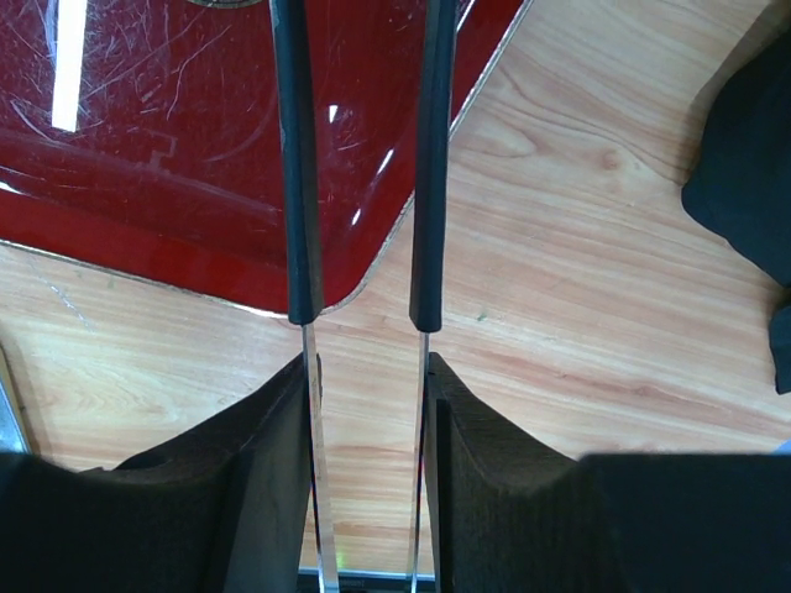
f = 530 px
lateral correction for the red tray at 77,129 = left
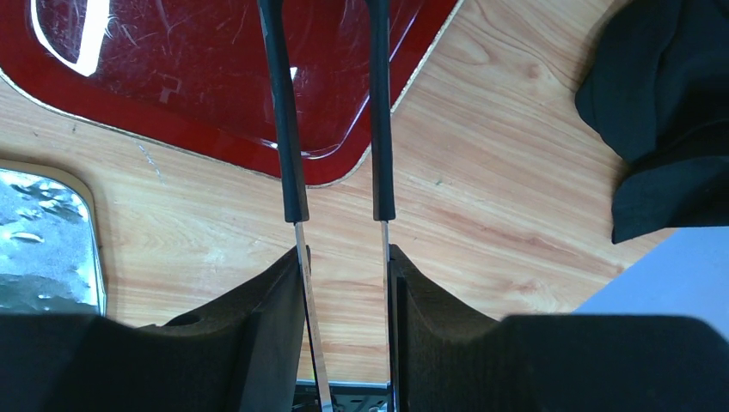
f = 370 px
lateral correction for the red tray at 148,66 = left
